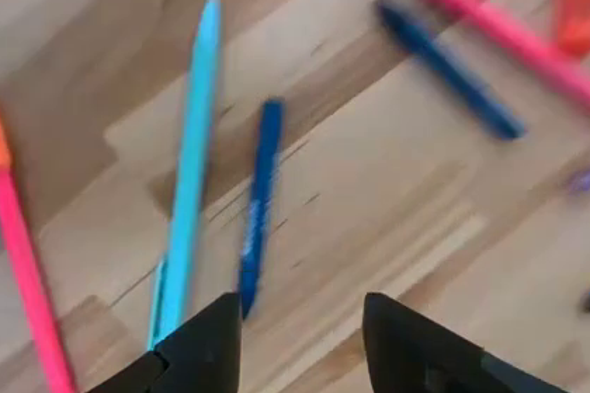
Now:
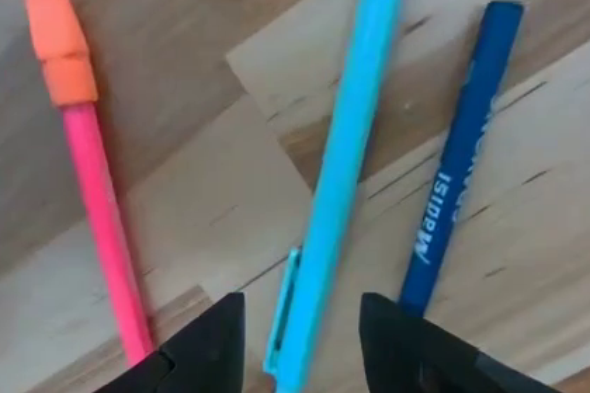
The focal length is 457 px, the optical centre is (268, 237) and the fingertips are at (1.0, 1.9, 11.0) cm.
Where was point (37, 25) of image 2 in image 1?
out of view
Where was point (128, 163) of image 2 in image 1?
[36, 211]
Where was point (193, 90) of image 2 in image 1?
[81, 156]
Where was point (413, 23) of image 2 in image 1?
[223, 110]
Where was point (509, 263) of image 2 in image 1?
[305, 256]
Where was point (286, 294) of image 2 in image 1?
[158, 294]
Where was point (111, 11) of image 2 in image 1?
[20, 105]
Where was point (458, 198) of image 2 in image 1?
[265, 216]
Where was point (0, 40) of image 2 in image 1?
out of view
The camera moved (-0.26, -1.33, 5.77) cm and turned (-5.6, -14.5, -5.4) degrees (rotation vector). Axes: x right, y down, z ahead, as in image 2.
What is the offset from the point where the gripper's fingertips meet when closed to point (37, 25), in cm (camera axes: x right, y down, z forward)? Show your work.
Same point in image 1: out of view, so can't triangulate
Depth by eye: about 9.5 cm
Right of the camera = (x - centre x) * depth / focal length = (37 - 268) * 9.5 / 457 = -4.8 cm
Down from the camera = (y - centre y) * depth / focal length = (25 - 237) * 9.5 / 457 = -4.4 cm
Offset = (right, down, depth) - fingertips = (-4.8, -4.4, 9.5) - (1.0, 1.9, 11.0) = (-5.8, -6.3, -1.5) cm
Between the fingers? no
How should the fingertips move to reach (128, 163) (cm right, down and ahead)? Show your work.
Same point in image 1: (36, 211)
Lens distortion: small
Corrected for the turn = (36, 211) rotated by (5.6, 14.5, 5.4) degrees = (171, 155)
Shift in x = 171 - 128 = 43 px
Pixels from centre = 171 - 268 = -97 px
Depth = (focal length * move right - pixels from centre * move ahead) / shift = (457 * (-0.26) - (-97) * 5.77) / 43 = (-118.82 - (-559.69)) / 43 = 440.87 / 43 = 10.3 cm
Right of the camera = (x - centre x) * depth / focal length = (128 - 268) * 10.3 / 457 = -3.2 cm
Down from the camera = (y - centre y) * depth / focal length = (163 - 237) * 10.3 / 457 = -1.7 cm
Offset = (right, down, depth) - fingertips = (-3.2, -1.7, 10.3) - (1.0, 1.9, 11.0) = (-4.2, -3.6, -0.7) cm
Between the fingers? no
